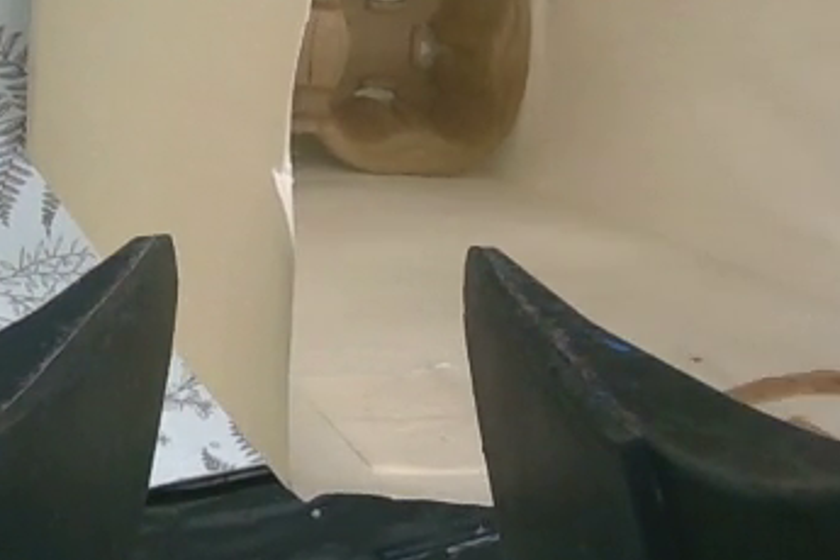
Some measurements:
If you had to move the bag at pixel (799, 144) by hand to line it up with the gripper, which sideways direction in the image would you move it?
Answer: left
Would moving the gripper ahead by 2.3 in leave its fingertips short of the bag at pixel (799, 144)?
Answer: Yes.
